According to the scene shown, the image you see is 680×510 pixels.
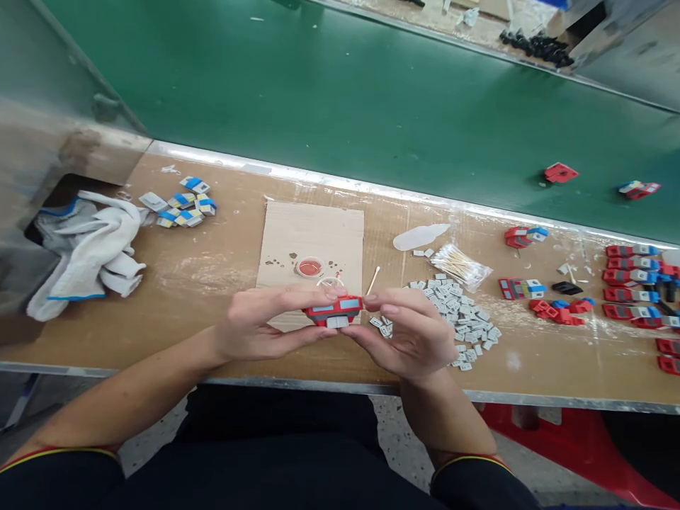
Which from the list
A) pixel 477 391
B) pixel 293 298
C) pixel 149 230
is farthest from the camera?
pixel 477 391

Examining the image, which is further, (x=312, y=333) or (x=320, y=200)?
(x=320, y=200)

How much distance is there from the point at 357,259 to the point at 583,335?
44.9 cm

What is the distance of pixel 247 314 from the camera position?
0.510 feet

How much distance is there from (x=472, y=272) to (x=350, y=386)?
0.295 meters

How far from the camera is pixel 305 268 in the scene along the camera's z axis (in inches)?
12.66

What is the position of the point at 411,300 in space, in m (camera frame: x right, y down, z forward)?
(0.053, 0.046, 0.174)

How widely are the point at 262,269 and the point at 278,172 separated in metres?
0.218

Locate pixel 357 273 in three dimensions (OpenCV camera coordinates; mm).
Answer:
(24, 37, 343)

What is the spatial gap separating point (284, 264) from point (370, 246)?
0.142 meters

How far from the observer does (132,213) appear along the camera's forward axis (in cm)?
25.7

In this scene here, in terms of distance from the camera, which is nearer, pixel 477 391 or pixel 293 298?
pixel 293 298

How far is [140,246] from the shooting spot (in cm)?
27.9

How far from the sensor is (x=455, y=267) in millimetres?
382

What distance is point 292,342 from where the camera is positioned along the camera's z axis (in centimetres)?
17.6

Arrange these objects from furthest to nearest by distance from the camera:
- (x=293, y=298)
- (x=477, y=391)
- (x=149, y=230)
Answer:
(x=477, y=391) → (x=149, y=230) → (x=293, y=298)

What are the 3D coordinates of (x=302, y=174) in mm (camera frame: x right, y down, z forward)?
(-65, -182, 373)

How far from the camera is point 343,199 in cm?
37.6

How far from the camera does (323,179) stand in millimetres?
379

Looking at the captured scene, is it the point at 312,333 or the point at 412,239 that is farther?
the point at 412,239

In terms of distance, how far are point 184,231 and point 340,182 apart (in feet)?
0.878

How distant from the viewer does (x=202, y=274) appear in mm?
289

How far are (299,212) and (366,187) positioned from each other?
14.0 centimetres
